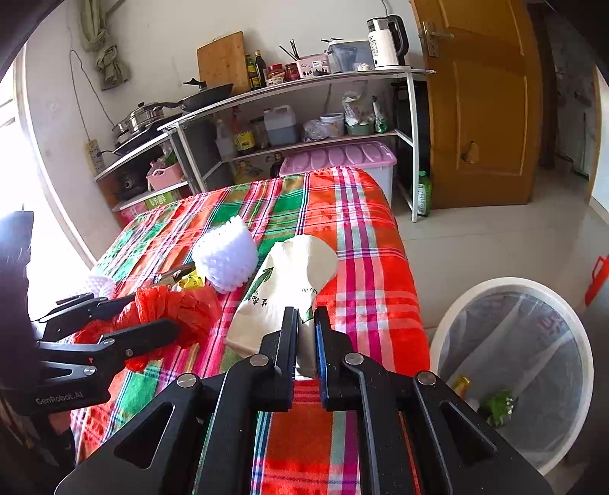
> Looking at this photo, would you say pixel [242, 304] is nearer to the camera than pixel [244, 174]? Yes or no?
yes
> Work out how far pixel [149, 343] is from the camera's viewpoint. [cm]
around 11.3 cm
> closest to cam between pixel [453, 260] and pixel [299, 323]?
pixel [299, 323]
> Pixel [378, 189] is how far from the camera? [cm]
around 35.0 cm
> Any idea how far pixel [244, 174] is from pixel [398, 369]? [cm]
around 135.4 cm
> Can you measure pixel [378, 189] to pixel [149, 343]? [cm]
around 35.7 cm
